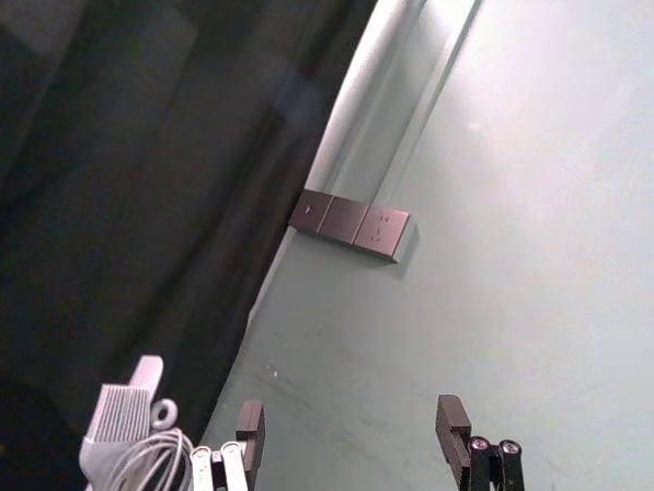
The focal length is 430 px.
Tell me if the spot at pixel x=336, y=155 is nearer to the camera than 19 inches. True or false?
false

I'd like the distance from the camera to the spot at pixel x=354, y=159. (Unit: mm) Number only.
938

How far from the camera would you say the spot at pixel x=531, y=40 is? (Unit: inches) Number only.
31.7

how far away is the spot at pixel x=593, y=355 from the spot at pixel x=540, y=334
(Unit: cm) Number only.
7.1

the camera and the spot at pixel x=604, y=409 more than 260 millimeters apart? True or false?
true

